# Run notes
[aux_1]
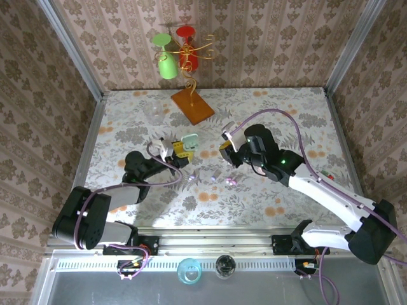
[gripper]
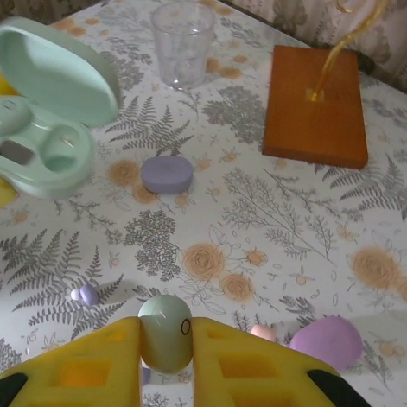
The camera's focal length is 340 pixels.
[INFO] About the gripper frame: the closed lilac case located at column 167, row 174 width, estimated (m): 0.058
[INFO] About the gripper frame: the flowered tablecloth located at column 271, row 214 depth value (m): 0.376
